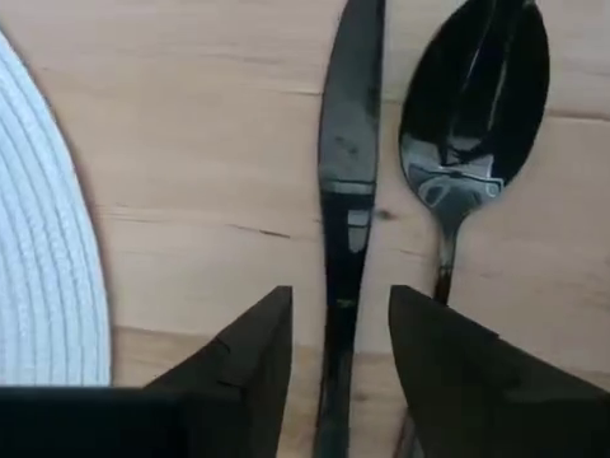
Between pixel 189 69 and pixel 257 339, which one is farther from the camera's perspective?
pixel 189 69

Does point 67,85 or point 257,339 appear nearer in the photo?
point 257,339

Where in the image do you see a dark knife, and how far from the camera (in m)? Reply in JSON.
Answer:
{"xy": [350, 166], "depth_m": 0.141}

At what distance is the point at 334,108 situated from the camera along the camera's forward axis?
14.1cm

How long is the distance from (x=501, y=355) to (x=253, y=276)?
0.091 m

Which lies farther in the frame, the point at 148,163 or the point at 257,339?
the point at 148,163

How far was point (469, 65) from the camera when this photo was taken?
0.130m

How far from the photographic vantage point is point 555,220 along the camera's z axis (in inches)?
5.68

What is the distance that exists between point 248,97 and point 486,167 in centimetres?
8.3

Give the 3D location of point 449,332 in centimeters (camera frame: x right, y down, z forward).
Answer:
(2.7, 1.9, 7.6)

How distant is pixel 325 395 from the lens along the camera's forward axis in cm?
14.4

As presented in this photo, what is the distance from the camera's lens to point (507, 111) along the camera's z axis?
0.132 metres

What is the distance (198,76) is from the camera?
0.464 feet

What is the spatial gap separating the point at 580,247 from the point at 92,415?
16.0 cm

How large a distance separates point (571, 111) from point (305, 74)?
0.094 metres

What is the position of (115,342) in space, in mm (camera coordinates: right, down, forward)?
(-66, 40, 142)

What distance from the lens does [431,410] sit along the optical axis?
79 mm

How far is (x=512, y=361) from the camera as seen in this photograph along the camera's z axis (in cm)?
6.5
